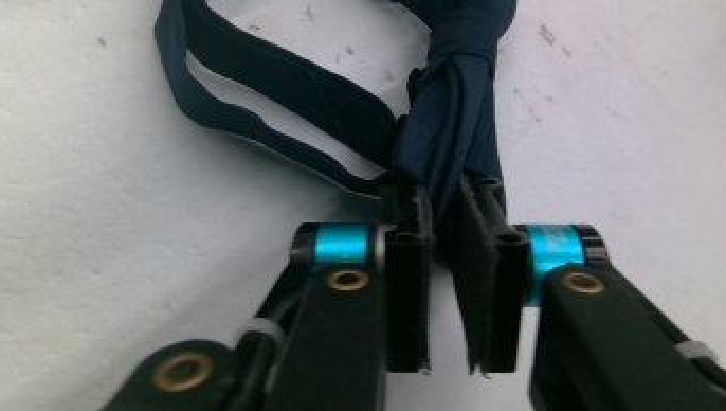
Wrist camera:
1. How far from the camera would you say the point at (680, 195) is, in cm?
16.3 centimetres, roughly.
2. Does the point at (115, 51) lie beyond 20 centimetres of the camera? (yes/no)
no
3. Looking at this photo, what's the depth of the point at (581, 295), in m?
The depth is 0.066 metres.
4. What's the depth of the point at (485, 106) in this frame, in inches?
4.4 inches or so.
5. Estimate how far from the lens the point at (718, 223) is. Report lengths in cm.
The depth is 16.4 centimetres.
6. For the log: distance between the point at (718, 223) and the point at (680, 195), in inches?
Straight line: 0.7 inches.
